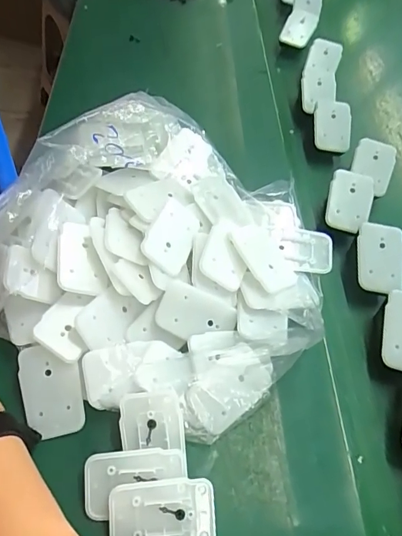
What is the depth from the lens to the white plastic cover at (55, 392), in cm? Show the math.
Edge pixels: (38, 345), (55, 437)
Physical size parallel to the image plane: about 7.2 cm
Apparent size = sqrt((55 - 38)^2 + (437 - 345)^2) = 94 px
Focal length: about 440 px
Depth = focal length * physical size / apparent size = 440 * 7.2 / 94 = 33.7 cm
